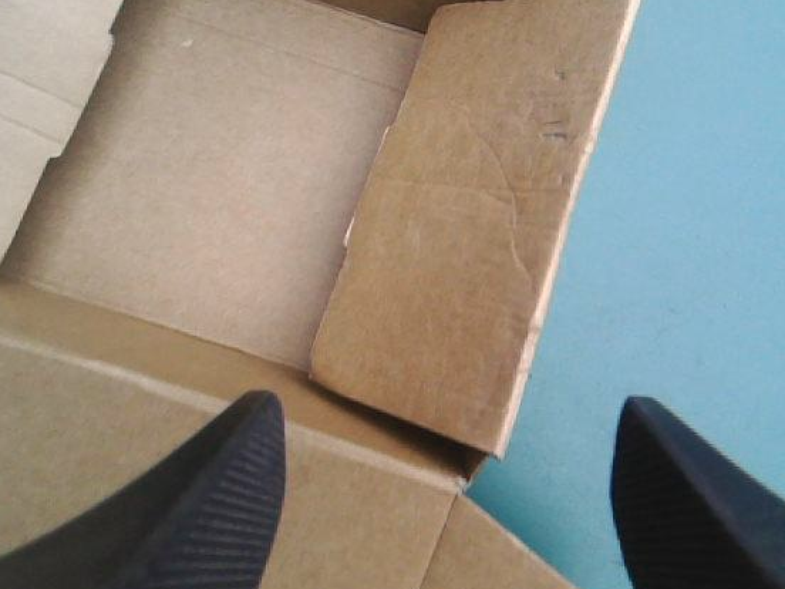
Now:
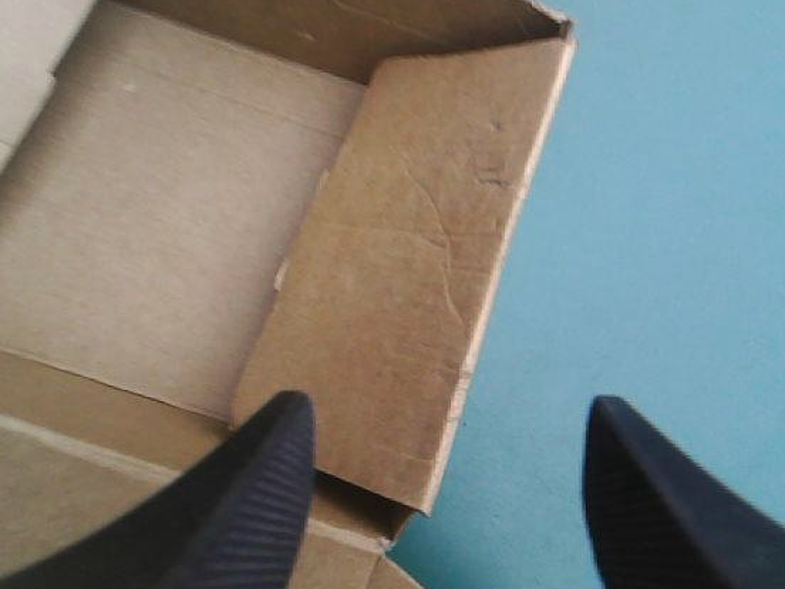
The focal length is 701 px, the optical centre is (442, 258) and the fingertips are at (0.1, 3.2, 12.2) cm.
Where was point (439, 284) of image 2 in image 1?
[505, 240]
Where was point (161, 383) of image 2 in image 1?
[241, 334]
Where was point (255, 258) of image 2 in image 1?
[322, 214]
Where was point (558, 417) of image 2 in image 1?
[625, 372]
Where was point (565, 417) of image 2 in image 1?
[632, 372]
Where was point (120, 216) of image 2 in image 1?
[188, 174]
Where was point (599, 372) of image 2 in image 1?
[666, 326]
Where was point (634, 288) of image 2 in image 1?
[705, 241]
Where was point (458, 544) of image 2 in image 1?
[527, 487]
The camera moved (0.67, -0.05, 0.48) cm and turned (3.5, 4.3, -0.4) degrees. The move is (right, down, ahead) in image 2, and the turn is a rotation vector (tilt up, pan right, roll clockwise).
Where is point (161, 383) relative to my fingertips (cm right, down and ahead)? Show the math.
Match in image 1: (241, 334)
Lens distortion: small
Without the rotation = (241, 334) rotated by (-3.5, -4.3, 0.4) degrees = (180, 379)
Parallax in x = 180 - 161 = 19 px
Pixels from centre = 180 - 442 = -262 px
Depth = (focal length * move right - pixels from centre * move ahead) / parallax = (701 * 0.67 - (-262) * 0.48) / 19 = (469.67 - (-125.76)) / 19 = 595.43 / 19 = 31.3 cm
Right of the camera = (x - centre x) * depth / focal length = (161 - 442) * 31.3 / 701 = -12.5 cm
Down from the camera = (y - centre y) * depth / focal length = (383 - 258) * 31.3 / 701 = 5.6 cm
From the fingertips = (right, down, depth) - fingertips = (-12.5, 5.6, 31.3) - (0.1, 3.2, 12.2) = (-12.6, 2.4, 19.1) cm
Would the fingertips close on that exact spot? no
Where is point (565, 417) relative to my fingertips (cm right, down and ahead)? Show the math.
Match in image 1: (632, 372)
Lens distortion: small
Without the rotation = (632, 372) rotated by (-3.5, -4.3, 0.4) degrees = (577, 415)
Parallax in x = 577 - 565 = 12 px
Pixels from centre = 577 - 442 = 135 px
Depth = (focal length * move right - pixels from centre * move ahead) / parallax = (701 * 0.67 - 135 * 0.48) / 12 = (469.67 - 64.8) / 12 = 404.87 / 12 = 33.7 cm
Right of the camera = (x - centre x) * depth / focal length = (565 - 442) * 33.7 / 701 = 5.9 cm
Down from the camera = (y - centre y) * depth / focal length = (417 - 258) * 33.7 / 701 = 7.6 cm
From the fingertips = (right, down, depth) - fingertips = (5.9, 7.6, 33.7) - (0.1, 3.2, 12.2) = (5.8, 4.4, 21.5) cm
Would the fingertips close on that exact spot? no
